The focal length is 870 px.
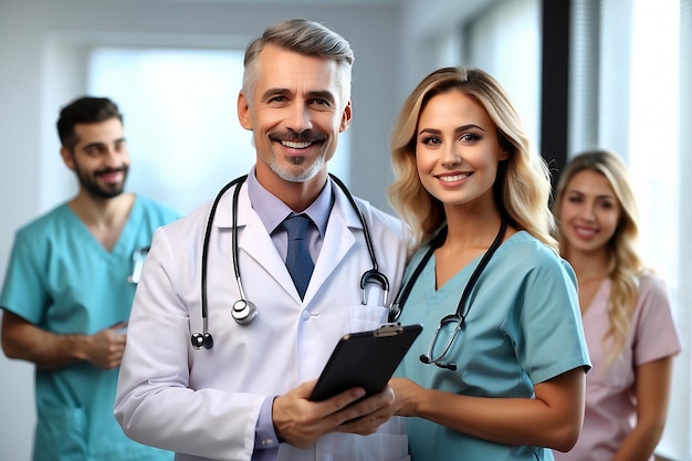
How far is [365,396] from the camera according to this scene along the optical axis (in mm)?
1535

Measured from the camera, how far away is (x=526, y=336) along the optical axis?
166cm

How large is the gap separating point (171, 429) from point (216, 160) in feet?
14.2

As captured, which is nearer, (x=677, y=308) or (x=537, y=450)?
(x=537, y=450)

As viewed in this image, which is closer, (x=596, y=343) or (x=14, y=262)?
(x=596, y=343)

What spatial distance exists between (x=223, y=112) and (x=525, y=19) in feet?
8.00

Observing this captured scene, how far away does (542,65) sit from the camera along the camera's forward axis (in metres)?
3.41

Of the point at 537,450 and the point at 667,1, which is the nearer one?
the point at 537,450

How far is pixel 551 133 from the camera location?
3361mm

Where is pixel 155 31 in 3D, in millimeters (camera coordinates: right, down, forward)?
(-1227, -1280, 5586)

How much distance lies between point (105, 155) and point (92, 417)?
0.87m

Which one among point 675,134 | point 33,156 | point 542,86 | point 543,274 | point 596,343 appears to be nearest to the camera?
point 543,274

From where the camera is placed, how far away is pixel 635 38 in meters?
3.11

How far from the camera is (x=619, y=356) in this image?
232cm

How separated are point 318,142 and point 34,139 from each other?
4072mm

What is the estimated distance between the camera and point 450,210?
5.99 ft

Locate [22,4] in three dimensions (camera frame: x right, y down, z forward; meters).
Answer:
(-2.00, -1.40, 5.38)

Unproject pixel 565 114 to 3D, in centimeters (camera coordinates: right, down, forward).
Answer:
(84, -45, 334)

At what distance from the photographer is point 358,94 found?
5793mm

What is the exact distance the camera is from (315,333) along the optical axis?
1.72m

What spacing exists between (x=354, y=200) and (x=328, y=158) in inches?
6.4

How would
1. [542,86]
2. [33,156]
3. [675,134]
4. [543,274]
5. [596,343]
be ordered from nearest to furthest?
[543,274], [596,343], [675,134], [542,86], [33,156]

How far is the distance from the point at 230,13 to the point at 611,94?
3048 mm
